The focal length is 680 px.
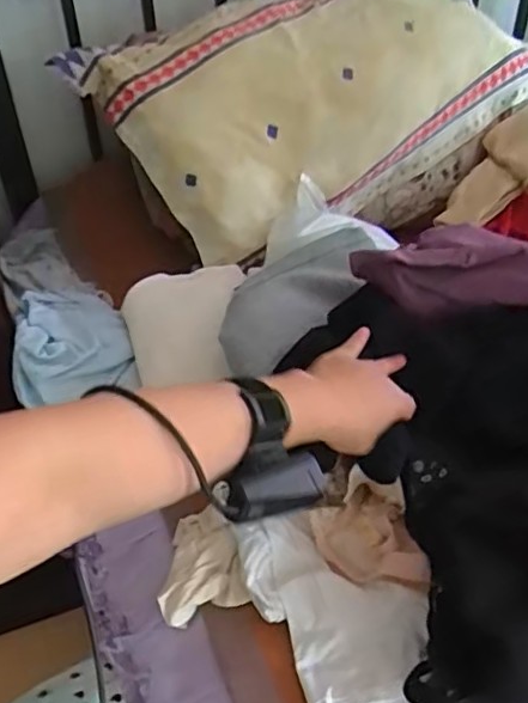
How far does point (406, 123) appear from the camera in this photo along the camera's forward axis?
108.1 cm

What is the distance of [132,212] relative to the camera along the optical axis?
1214mm

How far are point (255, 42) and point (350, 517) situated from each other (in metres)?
0.737

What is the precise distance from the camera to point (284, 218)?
1024 mm

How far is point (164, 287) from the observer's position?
0.937 m

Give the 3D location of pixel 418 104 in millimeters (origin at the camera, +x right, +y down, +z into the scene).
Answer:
(233, -372, 1088)

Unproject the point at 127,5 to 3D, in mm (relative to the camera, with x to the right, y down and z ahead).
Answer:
(-252, -631, 1300)

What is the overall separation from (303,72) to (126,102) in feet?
0.867

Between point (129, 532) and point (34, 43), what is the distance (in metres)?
0.938

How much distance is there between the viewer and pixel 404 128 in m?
1.080

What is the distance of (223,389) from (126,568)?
370 millimetres

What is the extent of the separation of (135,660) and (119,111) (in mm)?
755

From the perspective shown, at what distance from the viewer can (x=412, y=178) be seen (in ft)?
3.759

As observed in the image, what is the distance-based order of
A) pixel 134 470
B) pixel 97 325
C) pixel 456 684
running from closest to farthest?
pixel 134 470
pixel 456 684
pixel 97 325

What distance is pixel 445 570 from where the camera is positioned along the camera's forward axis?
561 mm

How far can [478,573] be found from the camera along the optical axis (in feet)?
1.796

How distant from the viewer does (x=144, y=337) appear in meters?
0.895

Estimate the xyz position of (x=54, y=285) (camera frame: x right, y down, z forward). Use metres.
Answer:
(-0.318, -0.099, 1.034)

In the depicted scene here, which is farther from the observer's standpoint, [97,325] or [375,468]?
[97,325]

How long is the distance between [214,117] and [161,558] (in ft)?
2.044

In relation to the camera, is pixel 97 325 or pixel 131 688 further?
pixel 97 325

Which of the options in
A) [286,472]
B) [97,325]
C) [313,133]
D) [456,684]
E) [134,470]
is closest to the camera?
[134,470]
